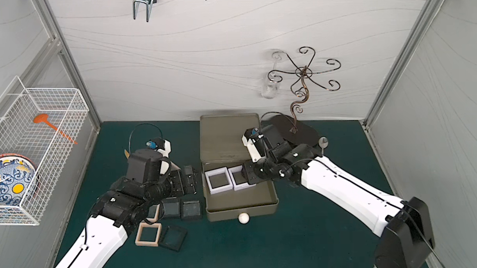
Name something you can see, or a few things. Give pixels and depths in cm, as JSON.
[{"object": "blue yellow patterned plate", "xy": [3, 179], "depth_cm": 63.3}, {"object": "clear wine glass", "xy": [275, 57], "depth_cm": 97.4}, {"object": "orange plastic spoon", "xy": [41, 118], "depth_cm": 79.4}, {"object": "brown metal jewelry stand", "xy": [291, 130], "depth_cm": 118.7}, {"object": "white wire basket", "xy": [10, 168], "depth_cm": 63.3}]
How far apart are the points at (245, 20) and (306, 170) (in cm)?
58.8
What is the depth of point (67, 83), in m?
1.053
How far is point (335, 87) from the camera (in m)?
0.884
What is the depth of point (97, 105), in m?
1.187
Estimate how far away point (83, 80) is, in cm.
109.2
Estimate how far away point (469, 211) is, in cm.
77.3
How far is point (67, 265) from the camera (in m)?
0.444
